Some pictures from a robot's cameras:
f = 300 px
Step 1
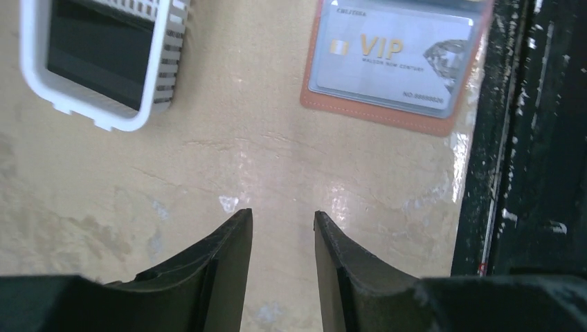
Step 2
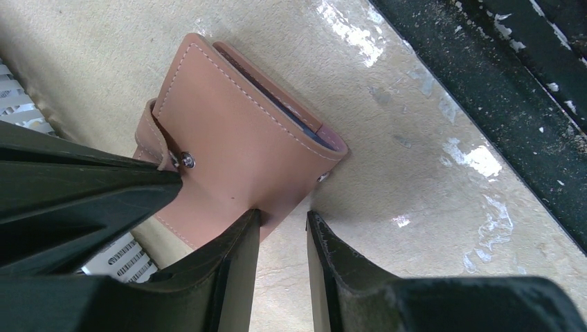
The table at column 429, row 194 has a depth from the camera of 12.7 centimetres.
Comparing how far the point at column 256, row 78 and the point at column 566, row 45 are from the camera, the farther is the point at column 256, row 78.
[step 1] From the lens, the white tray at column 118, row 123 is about 20.7 centimetres away.
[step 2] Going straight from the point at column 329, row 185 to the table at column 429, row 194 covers 4.4 centimetres.
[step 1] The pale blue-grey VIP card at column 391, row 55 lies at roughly 18.6 centimetres from the camera.
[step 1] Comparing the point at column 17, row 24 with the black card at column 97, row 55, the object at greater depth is the point at column 17, row 24.
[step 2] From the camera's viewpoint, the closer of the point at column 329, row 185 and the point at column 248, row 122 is the point at column 248, row 122.
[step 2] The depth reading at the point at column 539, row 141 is 12.0 centimetres.
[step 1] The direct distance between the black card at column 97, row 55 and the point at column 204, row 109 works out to 8.0 centimetres.
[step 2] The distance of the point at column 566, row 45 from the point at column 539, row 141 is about 4.4 centimetres.
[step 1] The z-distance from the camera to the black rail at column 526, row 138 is 18.8 centimetres.
